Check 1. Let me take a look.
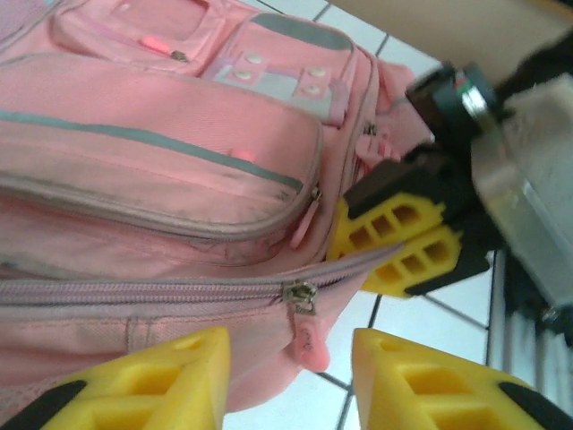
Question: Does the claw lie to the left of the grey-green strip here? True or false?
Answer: false

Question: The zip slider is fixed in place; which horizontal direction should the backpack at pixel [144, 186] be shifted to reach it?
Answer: right

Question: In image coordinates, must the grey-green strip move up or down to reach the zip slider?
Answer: down

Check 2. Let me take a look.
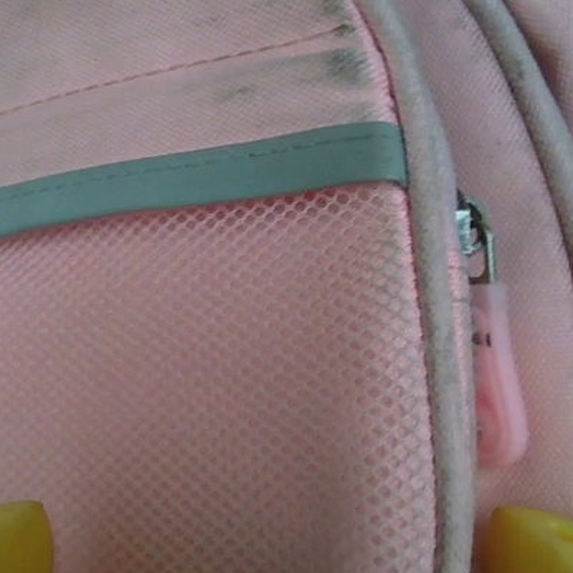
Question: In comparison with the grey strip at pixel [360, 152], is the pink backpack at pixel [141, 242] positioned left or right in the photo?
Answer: left

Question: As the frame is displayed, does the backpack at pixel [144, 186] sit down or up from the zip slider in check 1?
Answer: up

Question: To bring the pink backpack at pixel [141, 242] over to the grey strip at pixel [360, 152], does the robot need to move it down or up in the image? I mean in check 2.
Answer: up

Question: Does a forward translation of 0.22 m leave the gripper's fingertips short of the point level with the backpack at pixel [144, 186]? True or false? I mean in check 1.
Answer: false

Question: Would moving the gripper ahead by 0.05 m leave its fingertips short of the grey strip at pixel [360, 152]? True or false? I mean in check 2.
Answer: false

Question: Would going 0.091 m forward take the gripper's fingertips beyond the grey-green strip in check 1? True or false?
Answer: false

